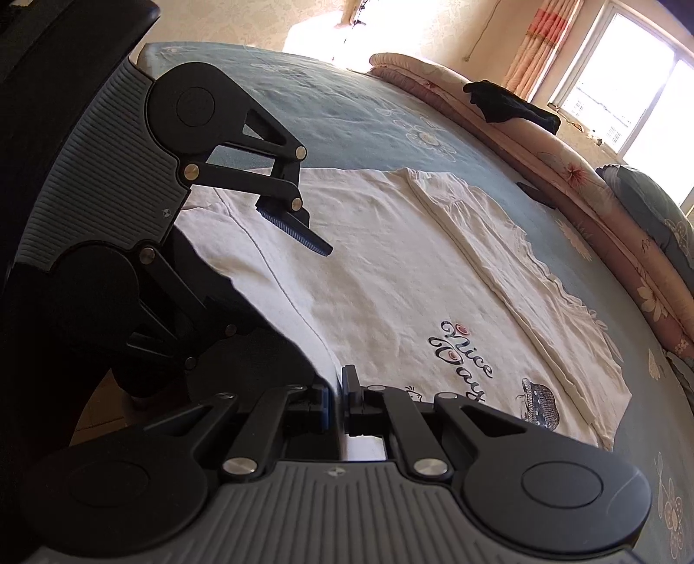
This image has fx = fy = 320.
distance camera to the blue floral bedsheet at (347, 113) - 57.2cm
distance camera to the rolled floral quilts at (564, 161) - 77.9cm
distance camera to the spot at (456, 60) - 194.1cm
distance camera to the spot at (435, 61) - 187.0cm
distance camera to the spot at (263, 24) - 118.5cm
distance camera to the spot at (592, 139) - 164.9cm
